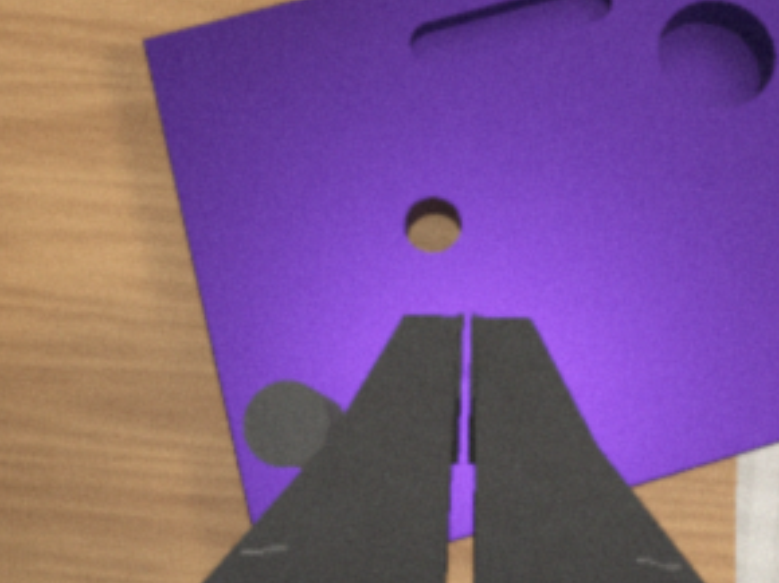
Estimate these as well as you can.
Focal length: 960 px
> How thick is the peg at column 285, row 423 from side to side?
about 1.2cm
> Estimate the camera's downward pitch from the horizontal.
about 79°
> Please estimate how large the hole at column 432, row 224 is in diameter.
about 1.0cm
